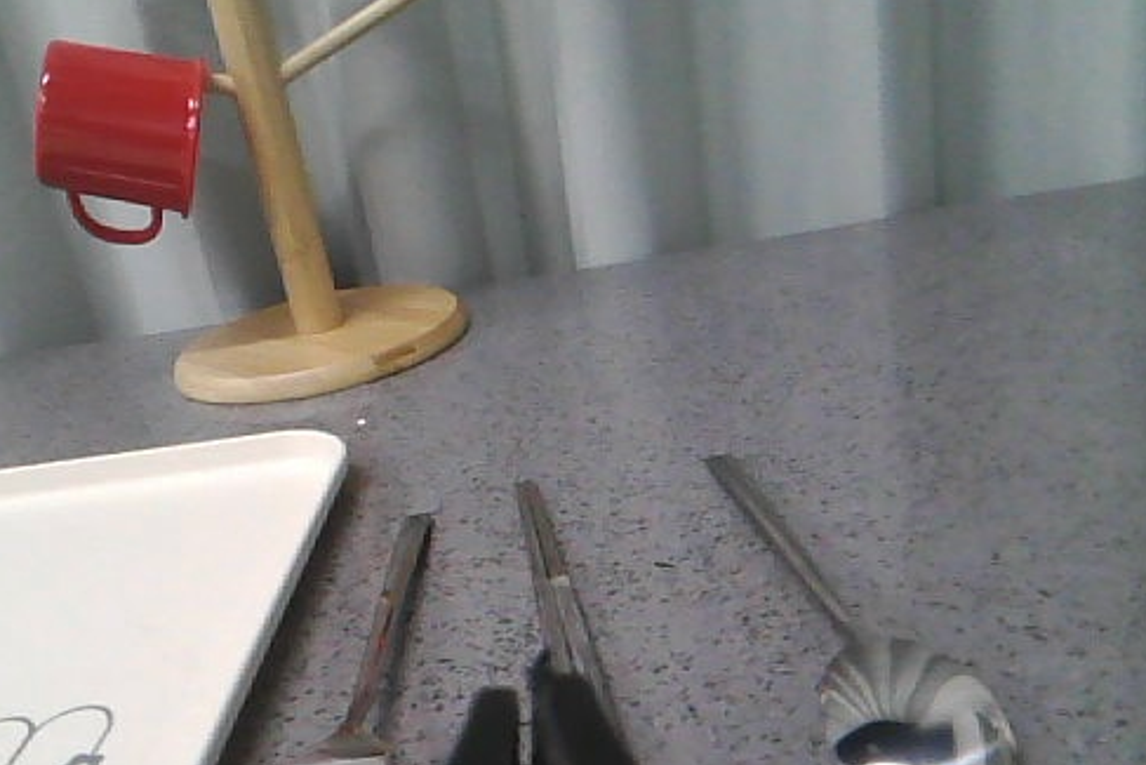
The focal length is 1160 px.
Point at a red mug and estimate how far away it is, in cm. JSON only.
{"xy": [121, 111], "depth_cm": 50.0}
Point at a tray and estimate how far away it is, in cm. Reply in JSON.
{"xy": [15, 655], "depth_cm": 35.1}
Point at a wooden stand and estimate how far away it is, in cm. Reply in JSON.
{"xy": [335, 337], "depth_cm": 57.1}
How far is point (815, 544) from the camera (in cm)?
33.4
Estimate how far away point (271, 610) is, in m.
0.324
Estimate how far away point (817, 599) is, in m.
0.305
